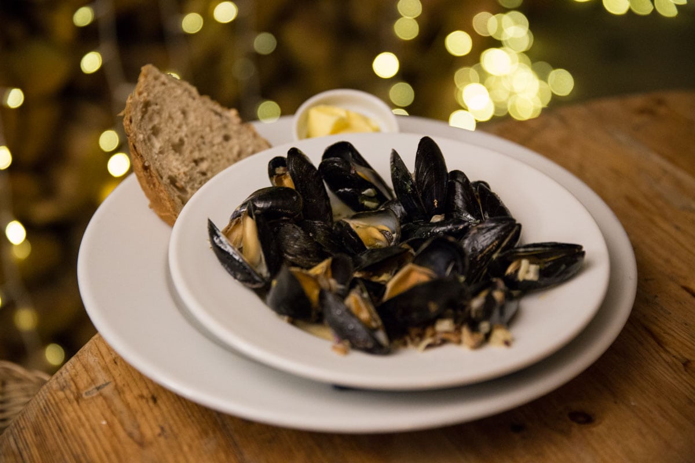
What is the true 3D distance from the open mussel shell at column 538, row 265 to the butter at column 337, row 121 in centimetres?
21.9
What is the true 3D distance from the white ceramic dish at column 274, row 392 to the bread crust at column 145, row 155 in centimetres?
20.3
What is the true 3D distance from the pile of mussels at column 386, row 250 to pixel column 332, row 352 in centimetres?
7.0
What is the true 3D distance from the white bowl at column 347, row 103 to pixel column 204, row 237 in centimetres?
20.7
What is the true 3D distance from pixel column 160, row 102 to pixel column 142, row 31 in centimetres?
28.3
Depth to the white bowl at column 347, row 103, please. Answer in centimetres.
66.9
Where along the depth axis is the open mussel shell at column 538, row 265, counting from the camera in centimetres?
47.0
